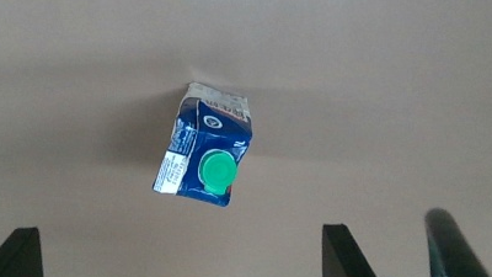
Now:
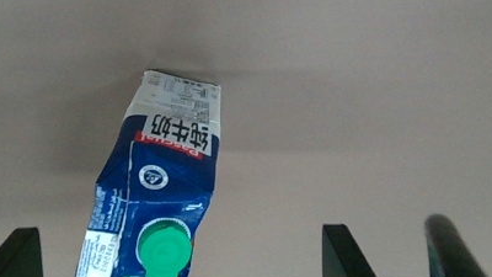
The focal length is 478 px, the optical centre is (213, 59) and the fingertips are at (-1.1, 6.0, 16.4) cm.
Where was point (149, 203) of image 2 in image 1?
[211, 135]
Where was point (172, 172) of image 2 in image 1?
[225, 122]
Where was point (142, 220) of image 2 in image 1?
[204, 148]
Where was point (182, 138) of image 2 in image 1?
[227, 111]
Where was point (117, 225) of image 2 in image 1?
[187, 150]
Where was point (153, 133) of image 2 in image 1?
[208, 104]
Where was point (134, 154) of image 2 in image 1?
[200, 107]
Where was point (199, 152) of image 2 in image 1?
[240, 118]
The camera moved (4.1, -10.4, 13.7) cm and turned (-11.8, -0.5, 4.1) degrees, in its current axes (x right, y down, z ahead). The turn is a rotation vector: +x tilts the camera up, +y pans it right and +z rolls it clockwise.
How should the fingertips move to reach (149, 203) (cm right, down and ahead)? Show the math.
In image 1: (211, 135)
Lens distortion: small
Corrected for the turn = (211, 135) rotated by (11.8, 0.5, -4.1) degrees = (217, 36)
Shift in y = 36 - 203 = -167 px
Pixels from centre = 36 - 59 = -23 px
Depth = (focal length * move down - pixels from centre * move ahead) / shift = (478 * (-10.4) - (-23) * 13.7) / (-167) = (-4971.2 - (-315.1)) / (-167) = -4656.1 / (-167) = 27.9 cm
Right of the camera = (x - centre x) * depth / focal length = (149 - 213) * 27.9 / 478 = -3.7 cm
Down from the camera = (y - centre y) * depth / focal length = (203 - 59) * 27.9 / 478 = 8.4 cm
From the fingertips = (right, down, depth) - fingertips = (-3.7, 8.4, 27.9) - (-1.1, 6.0, 16.4) = (-2.6, 2.4, 11.5) cm
Between the fingers? no
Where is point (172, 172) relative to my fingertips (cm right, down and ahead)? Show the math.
In image 1: (225, 122)
Lens distortion: small
Corrected for the turn = (225, 122) rotated by (11.8, 0.5, -4.1) degrees = (230, 22)
Shift in y = 22 - 172 = -150 px
Pixels from centre = 22 - 59 = -37 px
Depth = (focal length * move down - pixels from centre * move ahead) / shift = (478 * (-10.4) - (-37) * 13.7) / (-150) = (-4971.2 - (-506.9)) / (-150) = -4464.3 / (-150) = 29.8 cm
Right of the camera = (x - centre x) * depth / focal length = (172 - 213) * 29.8 / 478 = -2.6 cm
Down from the camera = (y - centre y) * depth / focal length = (172 - 59) * 29.8 / 478 = 7.0 cm
From the fingertips = (right, down, depth) - fingertips = (-2.6, 7.0, 29.8) - (-1.1, 6.0, 16.4) = (-1.5, 1.0, 13.4) cm
Between the fingers? no
